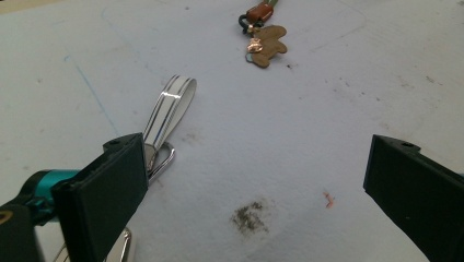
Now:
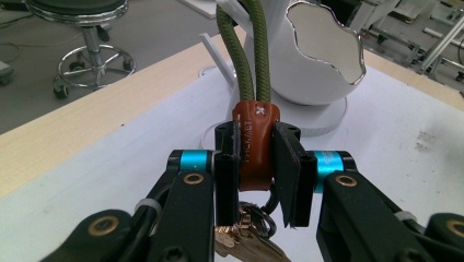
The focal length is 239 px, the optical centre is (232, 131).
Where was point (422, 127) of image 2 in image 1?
out of view
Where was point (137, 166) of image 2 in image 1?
out of view
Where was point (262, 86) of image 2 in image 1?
out of view
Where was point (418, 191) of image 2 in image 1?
[443, 21]
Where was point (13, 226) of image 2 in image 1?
out of view
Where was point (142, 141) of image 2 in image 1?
out of view
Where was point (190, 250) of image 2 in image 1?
on the gripper
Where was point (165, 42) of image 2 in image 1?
out of view
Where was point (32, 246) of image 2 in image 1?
out of view
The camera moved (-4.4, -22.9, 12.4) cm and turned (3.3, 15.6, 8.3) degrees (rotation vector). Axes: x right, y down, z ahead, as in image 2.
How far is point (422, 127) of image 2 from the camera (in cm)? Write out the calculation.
Match in image 1: out of view, so can't triangulate
Estimated depth ≈ 34.7 cm
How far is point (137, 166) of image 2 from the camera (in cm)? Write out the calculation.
Match in image 1: out of view, so can't triangulate
Estimated depth ≈ 22.1 cm
